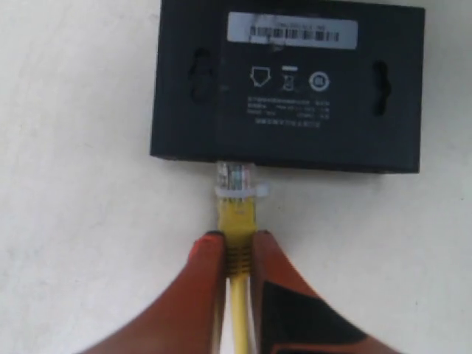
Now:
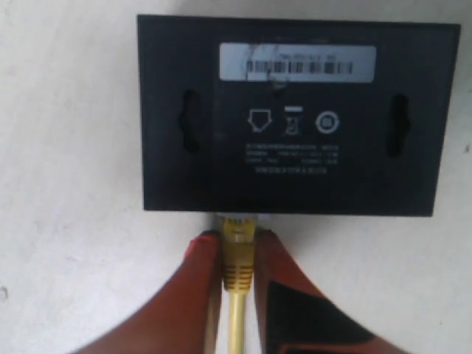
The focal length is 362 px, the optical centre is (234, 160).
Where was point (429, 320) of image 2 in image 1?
[406, 305]
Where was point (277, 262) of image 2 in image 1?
on the gripper
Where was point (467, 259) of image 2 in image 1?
[430, 238]
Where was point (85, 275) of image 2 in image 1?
[60, 303]
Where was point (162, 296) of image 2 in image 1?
on the gripper
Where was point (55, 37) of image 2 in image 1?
[19, 79]
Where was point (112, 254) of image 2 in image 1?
[85, 278]
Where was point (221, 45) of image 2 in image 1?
moved
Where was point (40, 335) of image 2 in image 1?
out of view
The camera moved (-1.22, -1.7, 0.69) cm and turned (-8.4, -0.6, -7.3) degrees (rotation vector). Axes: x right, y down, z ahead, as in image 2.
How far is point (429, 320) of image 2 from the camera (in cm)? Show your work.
Same point in image 1: (406, 305)
Lens distortion: small
Without the rotation = (406, 305) rotated by (8.4, 0.6, 7.3) degrees = (386, 267)
Shift in y = 267 − 320 = -53 px
Pixels from centre = 267 − 160 = 107 px
Depth = (focal length × move down − pixels from centre × move ahead) ÷ shift = (362 × (-1.7) − 107 × 0.69) ÷ (-53) = (-615.4 − 73.83) ÷ (-53) = -689.23 ÷ (-53) = 13.0 cm
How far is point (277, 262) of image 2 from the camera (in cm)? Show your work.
Same point in image 1: it moves with the camera, so can't triangulate
Estimated depth ≈ 9.4 cm
